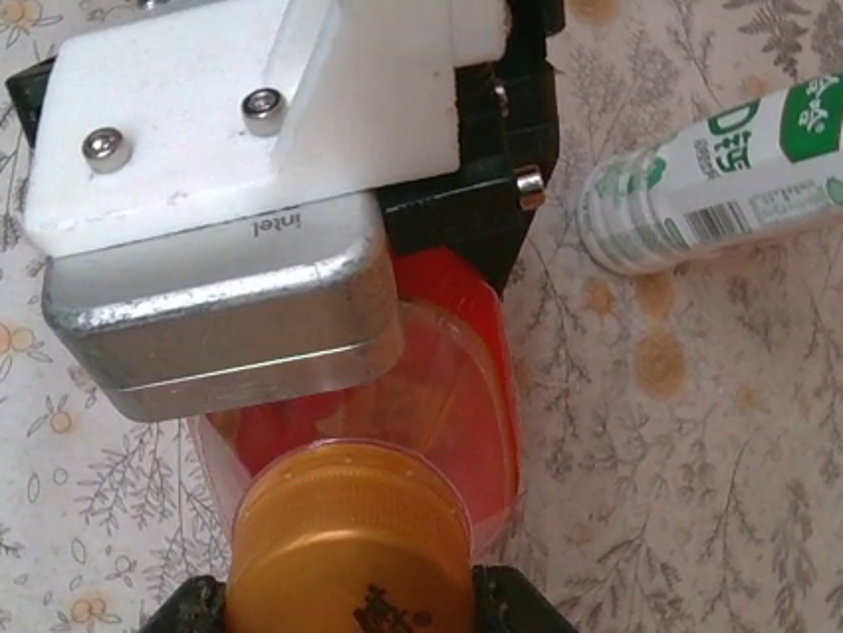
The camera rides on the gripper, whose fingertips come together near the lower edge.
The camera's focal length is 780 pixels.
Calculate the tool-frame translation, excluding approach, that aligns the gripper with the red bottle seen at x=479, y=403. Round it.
right: 0.02m and up: 0.01m
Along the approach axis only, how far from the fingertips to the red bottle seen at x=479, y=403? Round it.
0.04m
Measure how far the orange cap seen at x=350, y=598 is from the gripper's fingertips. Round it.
0.01m
